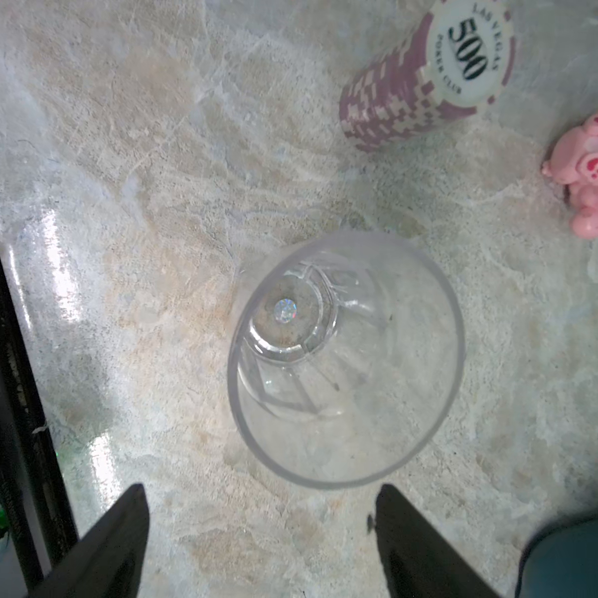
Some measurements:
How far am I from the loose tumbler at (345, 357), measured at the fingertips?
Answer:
0.130 m in a straight line.
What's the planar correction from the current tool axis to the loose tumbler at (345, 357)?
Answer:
The gripper should go 0.055 m to the right and 0.032 m down.
